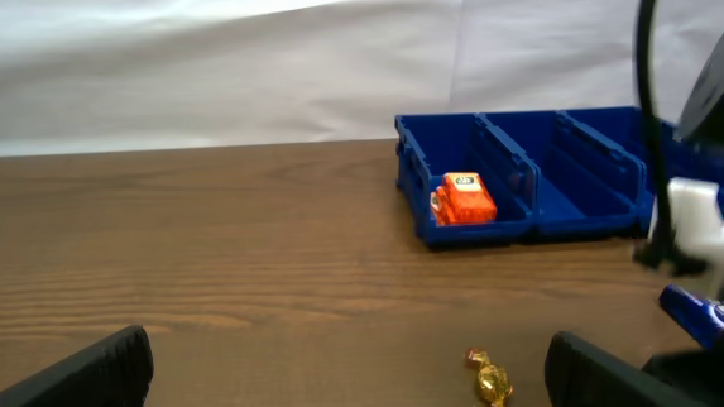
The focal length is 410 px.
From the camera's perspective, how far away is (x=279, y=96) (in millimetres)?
559

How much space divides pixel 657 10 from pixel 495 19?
224 millimetres

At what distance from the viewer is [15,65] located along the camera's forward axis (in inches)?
19.47

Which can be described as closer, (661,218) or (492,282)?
(661,218)

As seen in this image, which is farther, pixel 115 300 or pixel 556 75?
pixel 556 75

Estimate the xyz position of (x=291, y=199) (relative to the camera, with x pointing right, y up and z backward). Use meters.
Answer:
(-0.082, 0.005, -0.471)

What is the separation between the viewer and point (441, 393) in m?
0.269

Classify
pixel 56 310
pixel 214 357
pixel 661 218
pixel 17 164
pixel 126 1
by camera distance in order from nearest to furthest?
1. pixel 661 218
2. pixel 214 357
3. pixel 56 310
4. pixel 126 1
5. pixel 17 164

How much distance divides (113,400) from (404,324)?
254mm

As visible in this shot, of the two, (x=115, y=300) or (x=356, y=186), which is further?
(x=356, y=186)

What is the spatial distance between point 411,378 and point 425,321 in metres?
0.053

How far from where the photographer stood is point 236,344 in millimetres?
296

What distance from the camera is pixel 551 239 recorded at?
40.5 cm

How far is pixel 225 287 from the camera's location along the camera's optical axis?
0.347m

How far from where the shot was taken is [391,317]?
0.322m

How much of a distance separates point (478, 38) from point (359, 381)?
1.529 ft

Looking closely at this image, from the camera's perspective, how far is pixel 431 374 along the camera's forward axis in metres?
0.281

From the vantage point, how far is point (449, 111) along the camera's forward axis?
602mm

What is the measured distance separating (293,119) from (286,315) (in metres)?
0.332

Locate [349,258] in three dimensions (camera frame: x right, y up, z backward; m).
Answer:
(-0.012, -0.051, -0.383)

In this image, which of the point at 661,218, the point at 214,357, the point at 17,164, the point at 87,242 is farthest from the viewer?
the point at 17,164

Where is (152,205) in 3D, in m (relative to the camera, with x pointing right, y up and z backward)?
(-0.239, -0.002, -0.453)

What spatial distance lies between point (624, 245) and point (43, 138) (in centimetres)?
72.3
